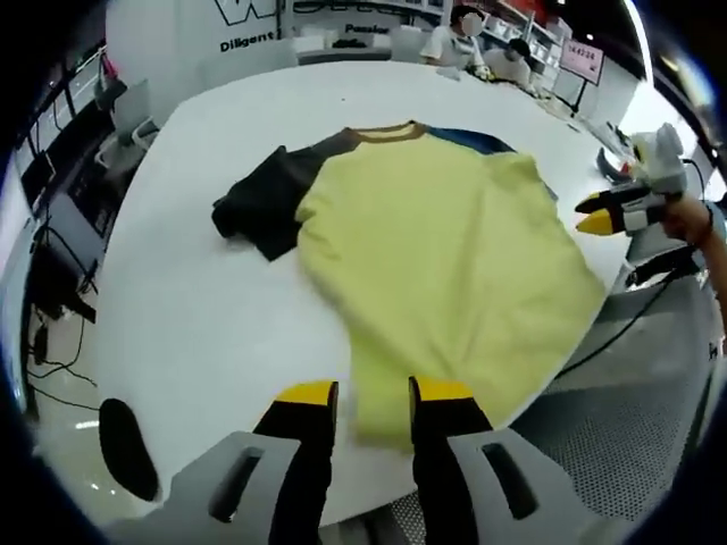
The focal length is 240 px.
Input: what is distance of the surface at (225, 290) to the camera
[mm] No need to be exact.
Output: 187 mm
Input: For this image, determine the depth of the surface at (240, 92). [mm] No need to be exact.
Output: 506 mm
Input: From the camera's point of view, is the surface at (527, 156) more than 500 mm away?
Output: No
